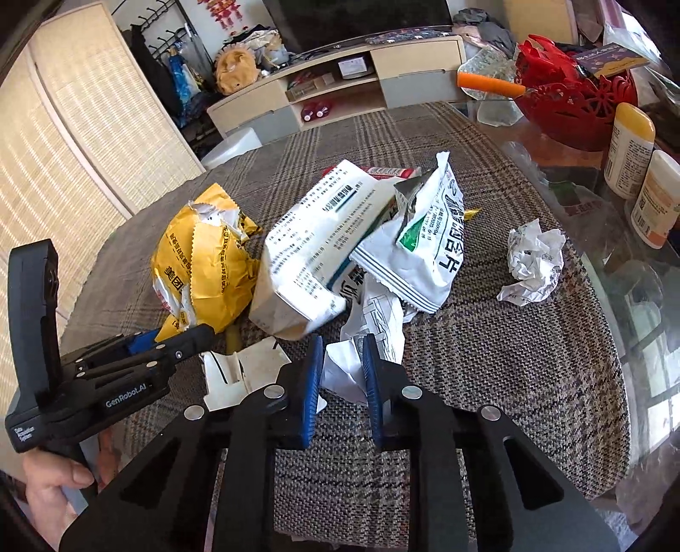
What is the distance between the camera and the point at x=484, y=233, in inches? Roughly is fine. 7 inches.
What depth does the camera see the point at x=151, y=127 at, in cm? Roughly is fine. 77 centimeters.
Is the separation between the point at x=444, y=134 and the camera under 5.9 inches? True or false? False.
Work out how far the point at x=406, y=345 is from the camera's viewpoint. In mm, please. 151 millimeters.
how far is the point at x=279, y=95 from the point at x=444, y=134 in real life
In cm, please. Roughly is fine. 129 centimeters.
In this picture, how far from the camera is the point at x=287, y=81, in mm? 1145 millimeters.
